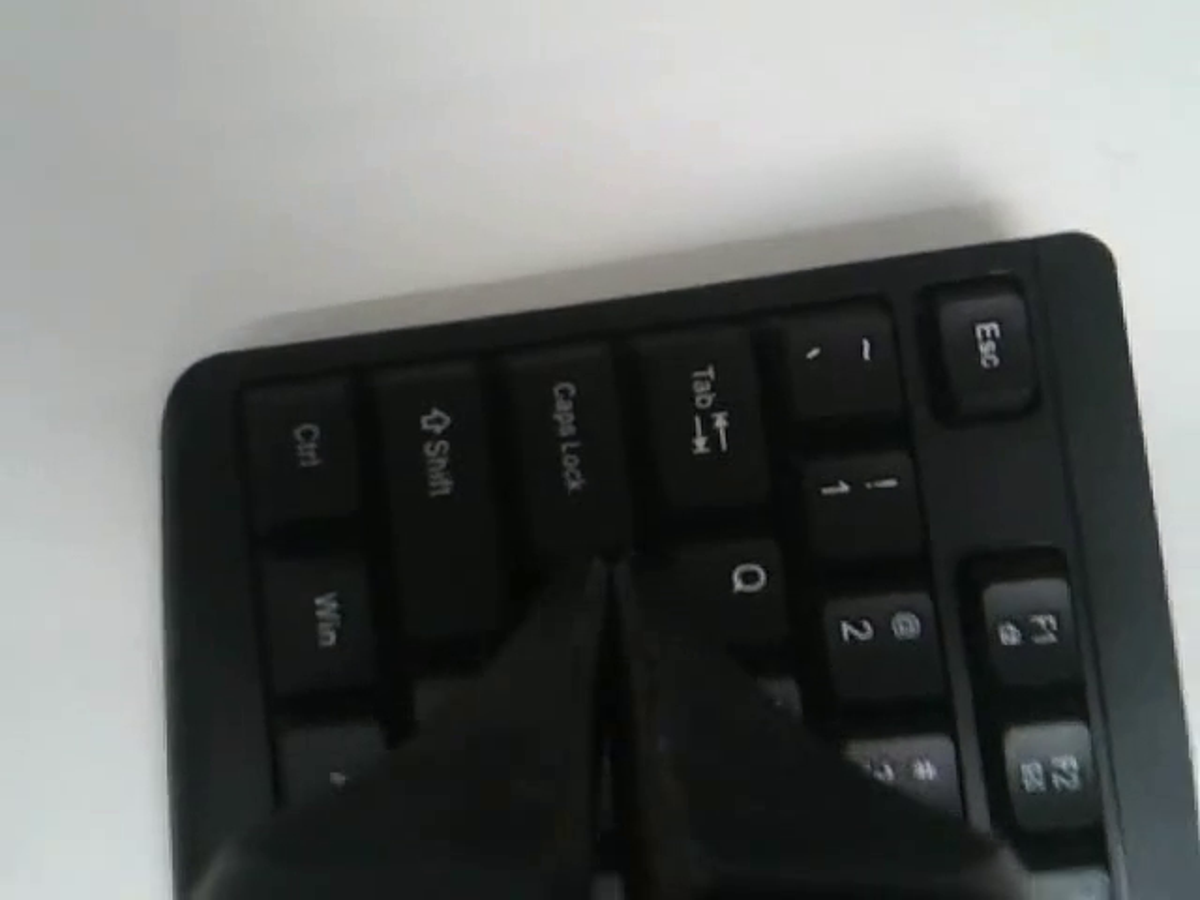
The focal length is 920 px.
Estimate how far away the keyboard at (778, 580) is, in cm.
12.7
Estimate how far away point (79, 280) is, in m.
0.152
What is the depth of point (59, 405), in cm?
15.1
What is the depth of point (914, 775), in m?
0.121
